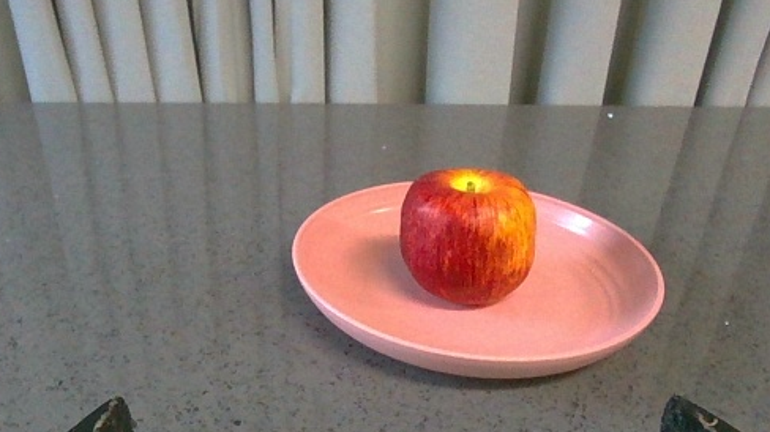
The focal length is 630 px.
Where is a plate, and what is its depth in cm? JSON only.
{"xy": [590, 295], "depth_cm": 33.7}
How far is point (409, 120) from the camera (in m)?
0.661
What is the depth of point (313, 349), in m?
0.307
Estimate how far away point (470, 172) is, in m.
0.331
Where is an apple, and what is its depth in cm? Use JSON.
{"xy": [467, 218], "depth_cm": 29.5}
